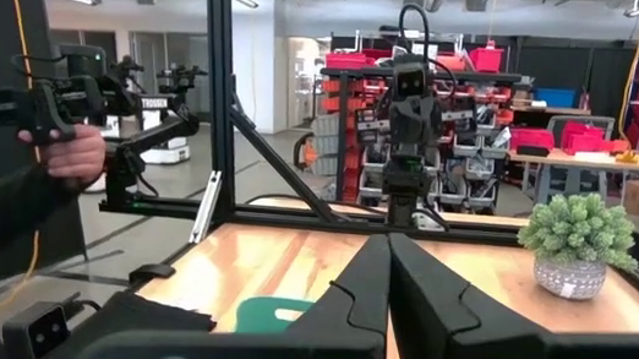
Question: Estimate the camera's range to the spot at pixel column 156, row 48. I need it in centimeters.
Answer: Somewhere near 513.1 centimeters.

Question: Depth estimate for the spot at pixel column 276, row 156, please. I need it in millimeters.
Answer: The spot at pixel column 276, row 156 sits about 783 millimeters away.

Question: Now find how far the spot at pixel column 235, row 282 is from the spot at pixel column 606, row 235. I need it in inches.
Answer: My estimate is 20.2 inches.

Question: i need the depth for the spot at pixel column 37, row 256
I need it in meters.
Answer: Estimated at 2.330 meters.

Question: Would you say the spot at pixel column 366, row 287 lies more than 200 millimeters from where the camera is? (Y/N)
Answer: N.

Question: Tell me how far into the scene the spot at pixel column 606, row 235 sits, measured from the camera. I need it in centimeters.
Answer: I'd estimate 49.5 centimeters.

